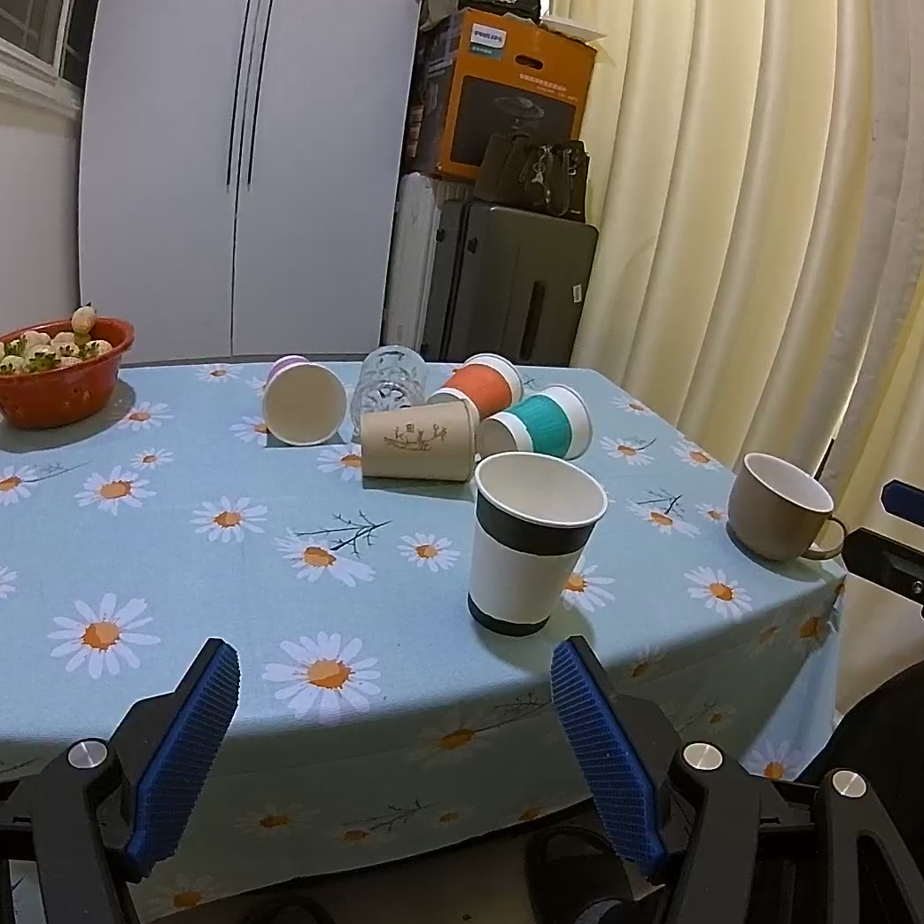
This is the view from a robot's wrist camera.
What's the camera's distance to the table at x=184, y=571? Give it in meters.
Looks like 0.33 meters.

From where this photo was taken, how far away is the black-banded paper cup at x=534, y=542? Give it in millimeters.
Roughly 274 millimeters.

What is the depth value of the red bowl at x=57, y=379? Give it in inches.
Looks like 16 inches.

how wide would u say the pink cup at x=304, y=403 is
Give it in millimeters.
76 millimeters wide.

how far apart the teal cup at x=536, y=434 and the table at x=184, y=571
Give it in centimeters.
Best guess: 30 centimeters.

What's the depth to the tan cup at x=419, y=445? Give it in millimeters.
Looks like 425 millimeters.

